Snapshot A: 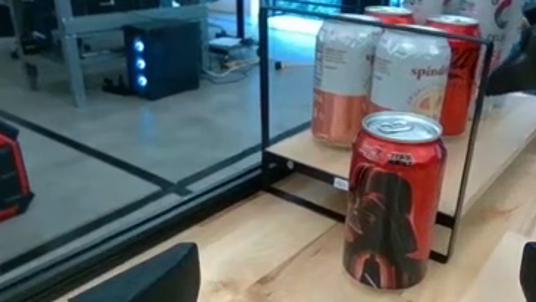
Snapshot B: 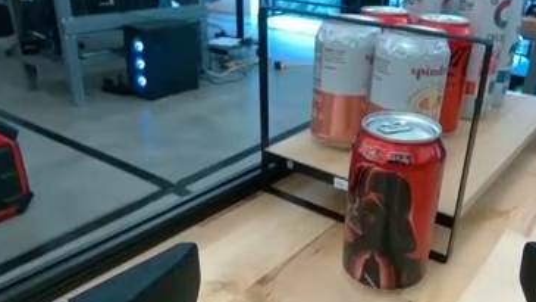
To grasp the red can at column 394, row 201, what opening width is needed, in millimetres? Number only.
62
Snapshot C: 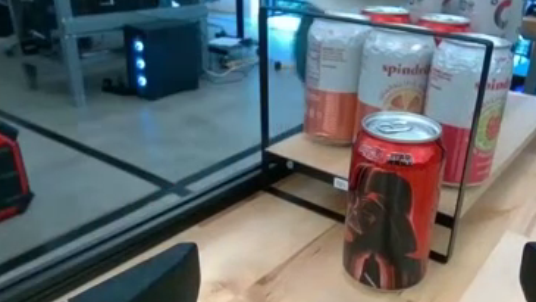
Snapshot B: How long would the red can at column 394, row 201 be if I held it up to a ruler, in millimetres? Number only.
127
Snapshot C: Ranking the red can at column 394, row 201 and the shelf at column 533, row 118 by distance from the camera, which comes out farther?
shelf
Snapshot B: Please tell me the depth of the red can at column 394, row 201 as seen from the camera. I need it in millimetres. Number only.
313
